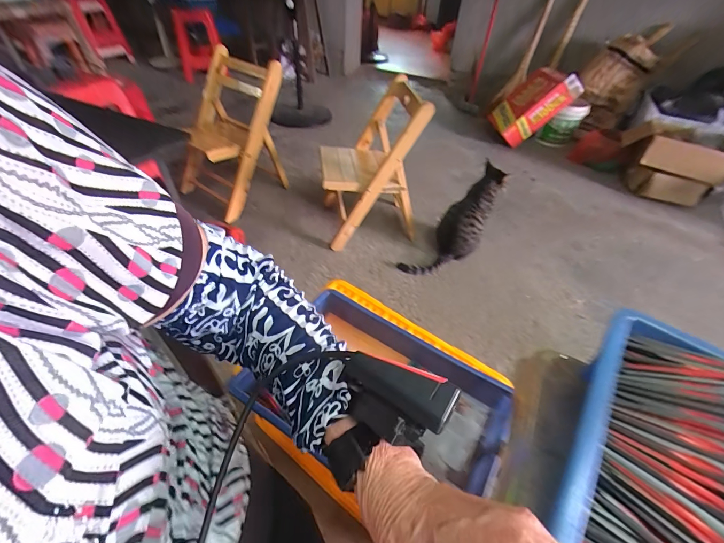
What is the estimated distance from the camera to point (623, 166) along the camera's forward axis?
1708 millimetres

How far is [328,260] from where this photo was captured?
1.27m

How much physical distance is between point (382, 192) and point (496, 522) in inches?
43.25

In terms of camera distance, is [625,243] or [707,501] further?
[625,243]

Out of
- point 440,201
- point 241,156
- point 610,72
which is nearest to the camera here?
point 241,156

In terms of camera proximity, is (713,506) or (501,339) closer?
(713,506)

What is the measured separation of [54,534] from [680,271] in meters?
1.82

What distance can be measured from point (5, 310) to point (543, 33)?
2.81m

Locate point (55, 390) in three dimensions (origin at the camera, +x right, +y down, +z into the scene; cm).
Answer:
(-12.5, 4.9, 13.3)

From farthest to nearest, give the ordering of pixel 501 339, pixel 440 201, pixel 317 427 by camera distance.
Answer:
pixel 440 201 → pixel 501 339 → pixel 317 427

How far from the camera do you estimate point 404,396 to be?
191 mm

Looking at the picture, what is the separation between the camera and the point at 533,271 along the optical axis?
1266mm

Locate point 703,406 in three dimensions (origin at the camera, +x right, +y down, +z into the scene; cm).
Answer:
(27.1, 10.7, 25.7)

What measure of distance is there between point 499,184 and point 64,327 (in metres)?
1.22

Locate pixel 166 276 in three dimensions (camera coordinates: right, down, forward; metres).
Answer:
(-0.117, 0.003, 0.195)

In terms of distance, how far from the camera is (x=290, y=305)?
27.4 centimetres

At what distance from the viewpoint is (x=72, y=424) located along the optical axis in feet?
0.46

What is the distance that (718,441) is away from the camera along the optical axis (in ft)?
0.78

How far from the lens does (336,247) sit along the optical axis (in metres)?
1.30

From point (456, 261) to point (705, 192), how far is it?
127.5 cm

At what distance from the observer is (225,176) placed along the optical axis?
4.891ft

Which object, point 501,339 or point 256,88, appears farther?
point 256,88

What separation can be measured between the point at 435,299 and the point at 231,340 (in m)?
0.93
